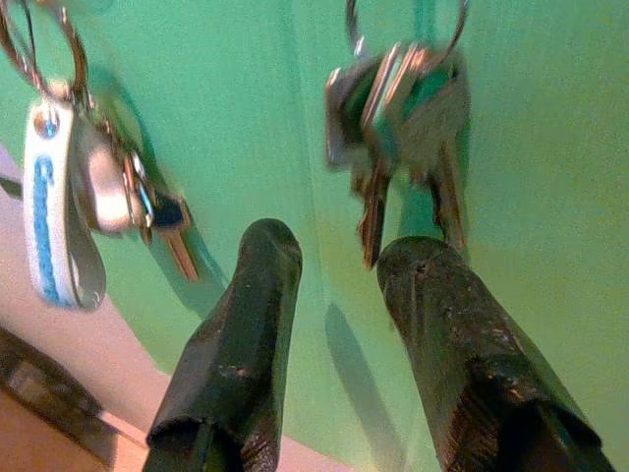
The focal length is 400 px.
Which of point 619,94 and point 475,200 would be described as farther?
point 475,200

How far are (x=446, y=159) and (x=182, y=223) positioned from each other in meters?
0.105

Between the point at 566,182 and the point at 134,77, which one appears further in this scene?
the point at 134,77

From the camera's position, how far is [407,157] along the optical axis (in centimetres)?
8.1

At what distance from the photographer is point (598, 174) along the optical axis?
83 mm

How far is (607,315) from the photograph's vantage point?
0.102m

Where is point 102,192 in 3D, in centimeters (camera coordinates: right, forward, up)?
(-6.7, 12.5, 1.2)

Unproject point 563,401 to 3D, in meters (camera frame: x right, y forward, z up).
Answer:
(0.037, 0.057, -0.025)

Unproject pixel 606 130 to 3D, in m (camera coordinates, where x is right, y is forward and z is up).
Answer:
(0.058, 0.077, 0.020)

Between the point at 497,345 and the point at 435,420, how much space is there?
0.76 inches

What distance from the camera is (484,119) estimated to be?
85mm

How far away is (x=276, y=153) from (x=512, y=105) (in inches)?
2.38

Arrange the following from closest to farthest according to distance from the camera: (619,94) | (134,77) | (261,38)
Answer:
(619,94)
(261,38)
(134,77)

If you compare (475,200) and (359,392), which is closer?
(475,200)

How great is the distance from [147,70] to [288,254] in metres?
0.070

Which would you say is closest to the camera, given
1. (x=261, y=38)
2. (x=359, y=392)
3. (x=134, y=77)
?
(x=261, y=38)

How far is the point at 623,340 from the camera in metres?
0.104

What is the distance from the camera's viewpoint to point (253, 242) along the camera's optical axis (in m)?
0.095

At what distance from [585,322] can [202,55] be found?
0.124m

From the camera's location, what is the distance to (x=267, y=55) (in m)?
0.095

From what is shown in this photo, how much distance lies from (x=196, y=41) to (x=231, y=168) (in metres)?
0.038

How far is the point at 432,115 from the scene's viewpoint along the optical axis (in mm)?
80

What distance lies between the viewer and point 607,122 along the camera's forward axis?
0.249 ft
